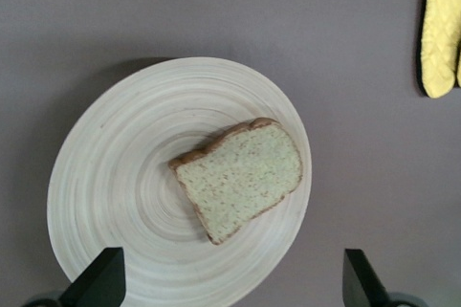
If we only count the gripper's forward direction, how far is the plate at pixel (115, 193) from the fingertips? Tell me briefly. -> 22.1 centimeters in the pointing direction.
Say whether the plate at pixel (115, 193) is left of the gripper. Answer yes or no. -> yes
